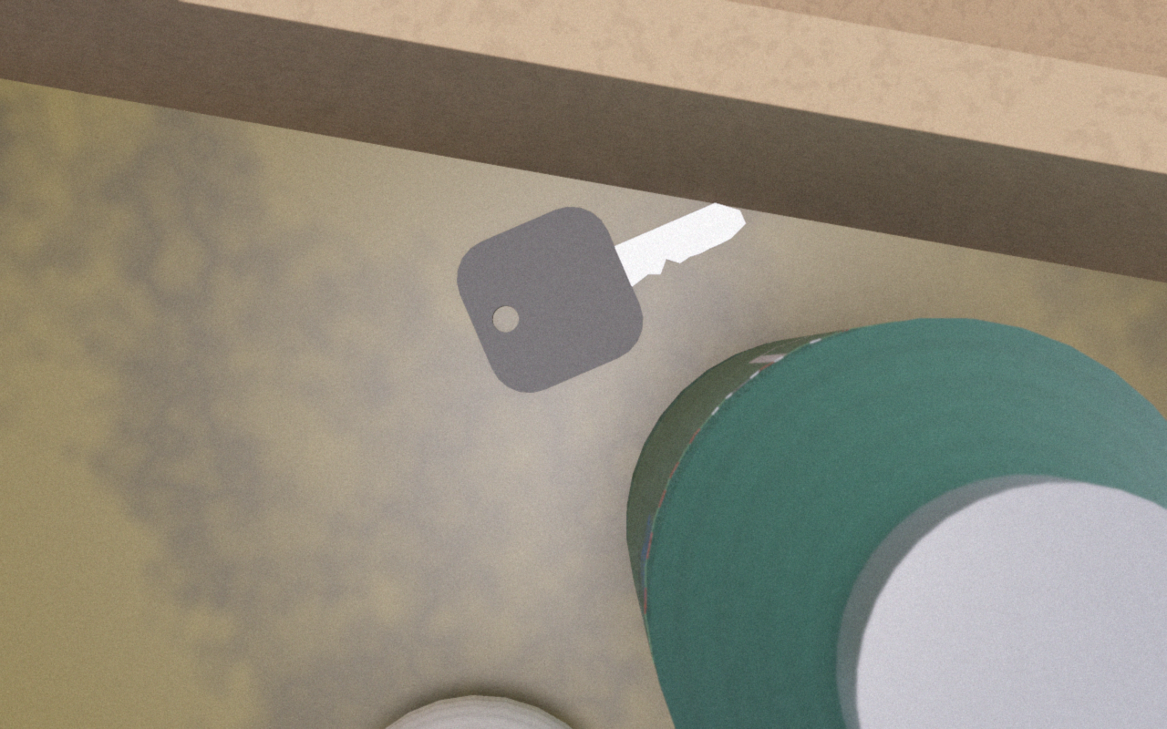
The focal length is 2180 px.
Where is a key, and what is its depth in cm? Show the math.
Location: (572, 289)
Opposite edges: (476, 331), (742, 217)
Span in pixels = √((742 - 476)² + (331 - 217)²) = 289 px
Physical span ≈ 4.4 cm
Depth = focal length × physical span / span in pixels = 2180 × 4.4 / 289 = 33.2 cm
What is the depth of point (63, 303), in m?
0.331
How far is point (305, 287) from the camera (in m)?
0.331
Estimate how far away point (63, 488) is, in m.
0.331
